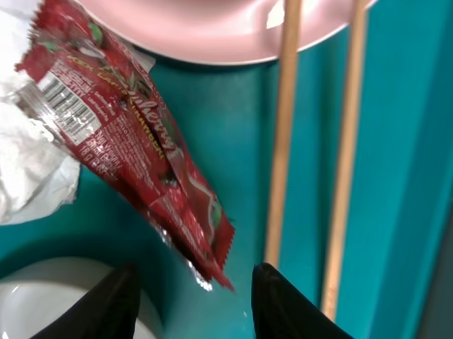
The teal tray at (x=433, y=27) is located 17.4 cm from the end effector's fingertips.
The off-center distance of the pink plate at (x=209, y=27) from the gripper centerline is 0.6 cm right.
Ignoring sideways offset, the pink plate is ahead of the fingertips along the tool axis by 8.9 cm.
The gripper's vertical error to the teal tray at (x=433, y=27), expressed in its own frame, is 6.5 cm up.
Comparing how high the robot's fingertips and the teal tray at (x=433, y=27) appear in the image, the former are lower.
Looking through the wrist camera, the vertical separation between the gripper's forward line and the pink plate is 6.6 cm up.
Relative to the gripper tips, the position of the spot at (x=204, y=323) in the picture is lower.
